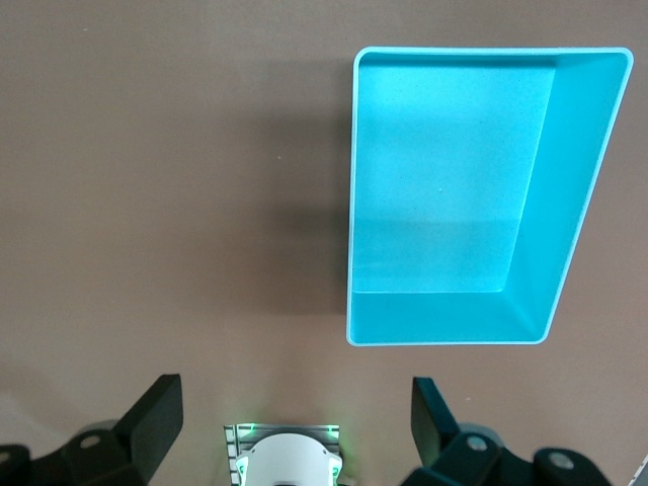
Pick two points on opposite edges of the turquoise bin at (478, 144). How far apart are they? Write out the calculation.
Physical size ≈ 25.3 cm
Opposite edges: (351, 192), (589, 199)
Size in pixels = √((589 - 351)² + (199 - 192)²) = 238 px
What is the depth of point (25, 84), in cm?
42.9
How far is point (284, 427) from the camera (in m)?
0.674
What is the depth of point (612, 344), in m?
0.600
